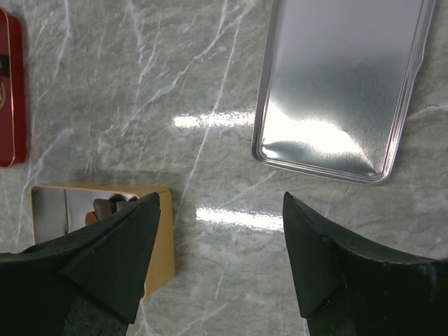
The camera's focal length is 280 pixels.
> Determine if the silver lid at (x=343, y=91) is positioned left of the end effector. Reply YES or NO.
NO.
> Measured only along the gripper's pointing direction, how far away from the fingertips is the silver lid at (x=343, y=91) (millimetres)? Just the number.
117
